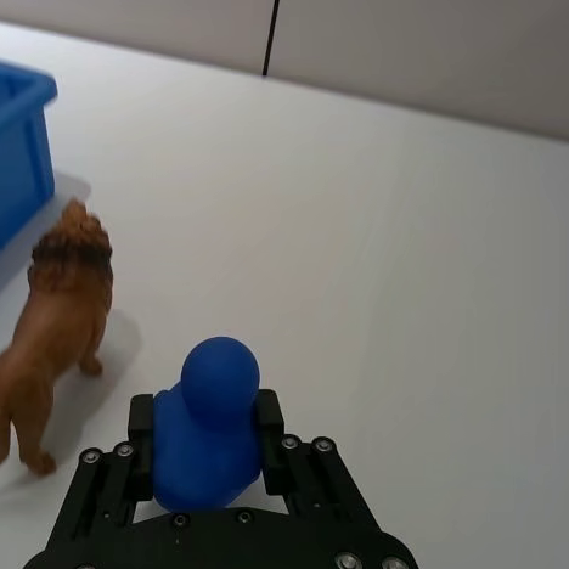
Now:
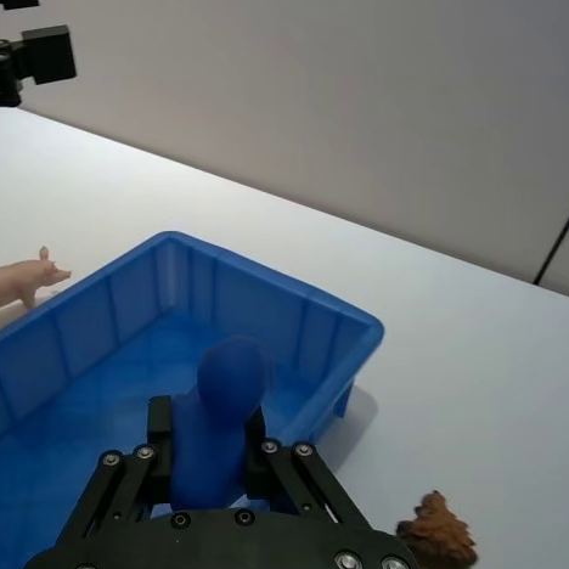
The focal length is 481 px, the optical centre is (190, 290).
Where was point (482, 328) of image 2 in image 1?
[205, 114]
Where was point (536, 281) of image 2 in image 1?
[264, 72]
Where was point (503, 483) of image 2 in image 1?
[204, 228]
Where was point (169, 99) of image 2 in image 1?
out of view
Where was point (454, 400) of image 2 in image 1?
[168, 173]
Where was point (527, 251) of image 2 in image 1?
[248, 41]
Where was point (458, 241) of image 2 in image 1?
[191, 43]
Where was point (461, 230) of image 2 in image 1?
[190, 30]
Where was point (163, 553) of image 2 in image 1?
on the gripper
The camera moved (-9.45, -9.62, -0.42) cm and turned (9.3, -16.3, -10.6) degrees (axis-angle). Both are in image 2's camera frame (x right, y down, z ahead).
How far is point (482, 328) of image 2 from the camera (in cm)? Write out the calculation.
In image 1: (205, 114)
Lens distortion: small
Without the rotation = (205, 114) rotated by (-9.3, 16.3, 10.6) degrees = (369, 209)
Shift in y = 209 − 328 = -119 px
Pixels from centre = 209 − 290 = -81 px
Depth = (focal length × move down − pixels from centre × move ahead) ÷ shift = (481 × (-9.62) − (-81) × (-0.42)) ÷ (-119) = (-4627.22 − 34.02) ÷ (-119) = -4661.24 ÷ (-119) = 39.2 cm
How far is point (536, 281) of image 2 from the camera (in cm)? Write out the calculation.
In image 1: (264, 72)
Lens distortion: small
Without the rotation = (264, 72) rotated by (-9.3, 16.3, 10.6) degrees = (440, 175)
Shift in y = 175 − 281 = -106 px
Pixels from centre = 175 − 290 = -115 px
Depth = (focal length × move down − pixels from centre × move ahead) ÷ shift = (481 × (-9.62) − (-115) × (-0.42)) ÷ (-106) = (-4627.22 − 48.3) ÷ (-106) = -4675.52 ÷ (-106) = 44.1 cm
